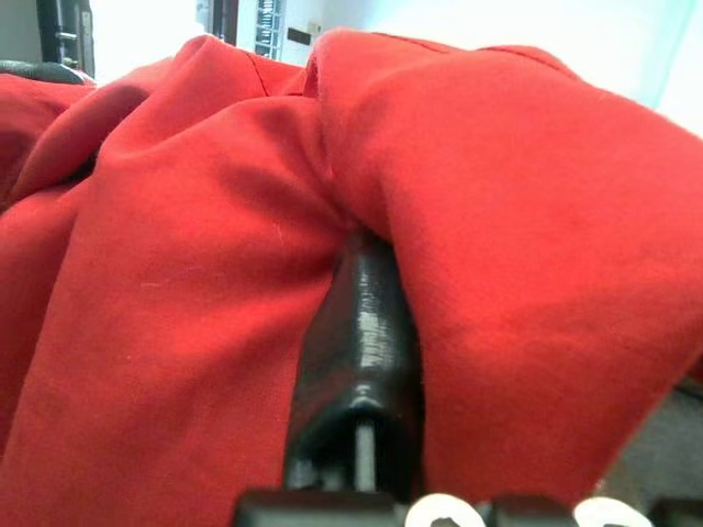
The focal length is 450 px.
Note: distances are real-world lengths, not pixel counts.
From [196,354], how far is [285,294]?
0.061ft

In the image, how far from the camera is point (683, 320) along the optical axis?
0.072m

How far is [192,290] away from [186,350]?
0.038 ft

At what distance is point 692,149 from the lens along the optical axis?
0.065 meters

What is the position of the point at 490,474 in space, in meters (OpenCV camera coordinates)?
(0.024, 0.038, 0.074)

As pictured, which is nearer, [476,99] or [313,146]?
[476,99]

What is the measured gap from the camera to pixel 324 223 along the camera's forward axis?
86mm

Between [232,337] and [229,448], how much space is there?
17 millimetres

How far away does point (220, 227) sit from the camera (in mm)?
82

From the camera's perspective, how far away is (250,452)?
0.069 m

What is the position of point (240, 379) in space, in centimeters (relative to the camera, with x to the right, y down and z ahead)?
(-1.8, 2.0, 7.2)

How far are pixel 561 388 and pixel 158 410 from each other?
0.066 m

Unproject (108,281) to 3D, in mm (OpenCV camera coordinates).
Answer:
(-45, 5, 81)

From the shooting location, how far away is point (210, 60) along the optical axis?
0.117 meters

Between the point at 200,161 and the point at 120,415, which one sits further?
the point at 200,161

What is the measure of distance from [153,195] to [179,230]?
0.011 m

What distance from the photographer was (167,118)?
0.353ft

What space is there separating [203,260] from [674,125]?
7.8cm

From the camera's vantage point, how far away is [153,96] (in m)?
0.110

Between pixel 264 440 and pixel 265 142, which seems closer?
pixel 264 440

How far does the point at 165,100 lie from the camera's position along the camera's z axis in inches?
4.29
